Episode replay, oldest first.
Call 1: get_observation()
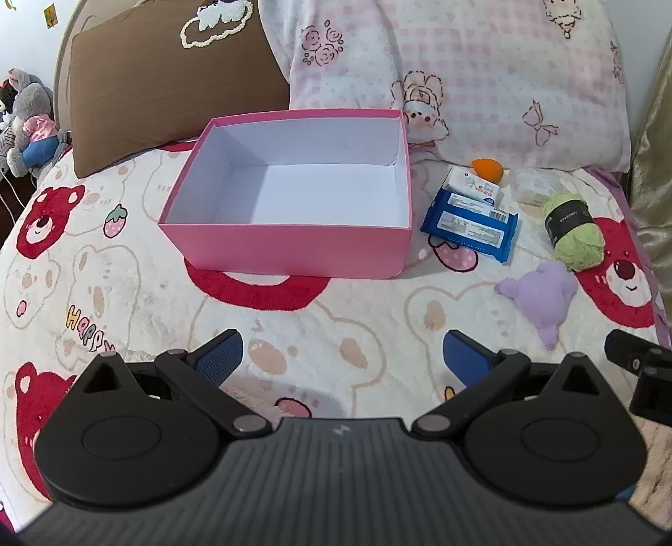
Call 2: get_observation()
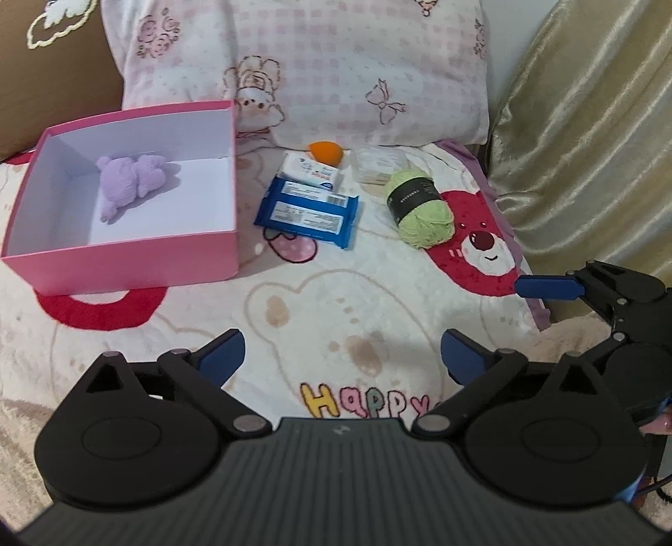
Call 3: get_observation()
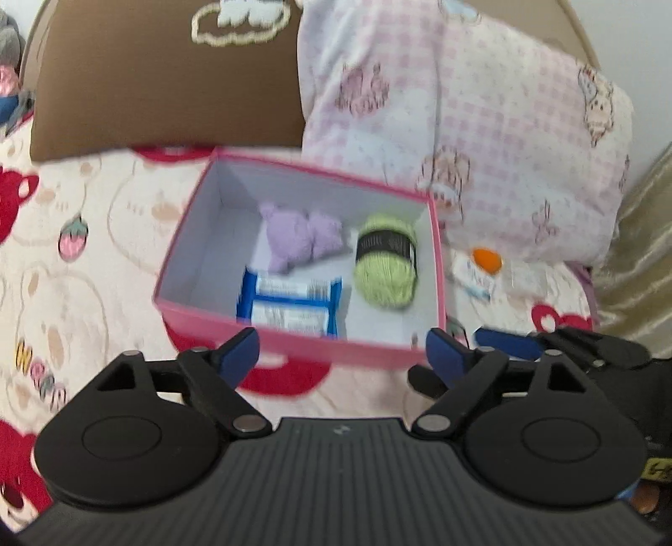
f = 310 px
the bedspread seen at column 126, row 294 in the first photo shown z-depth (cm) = 40
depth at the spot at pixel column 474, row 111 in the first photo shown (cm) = 43
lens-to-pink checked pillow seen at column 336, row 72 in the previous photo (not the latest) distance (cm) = 42
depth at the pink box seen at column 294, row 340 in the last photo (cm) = 29
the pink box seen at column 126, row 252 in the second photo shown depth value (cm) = 26
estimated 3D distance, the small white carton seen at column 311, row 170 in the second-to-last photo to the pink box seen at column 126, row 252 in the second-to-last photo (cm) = 29
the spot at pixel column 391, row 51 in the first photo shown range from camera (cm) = 39
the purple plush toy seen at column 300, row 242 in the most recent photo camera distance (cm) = 40
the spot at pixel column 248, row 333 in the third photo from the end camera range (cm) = 37
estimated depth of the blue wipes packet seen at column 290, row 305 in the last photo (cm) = 38
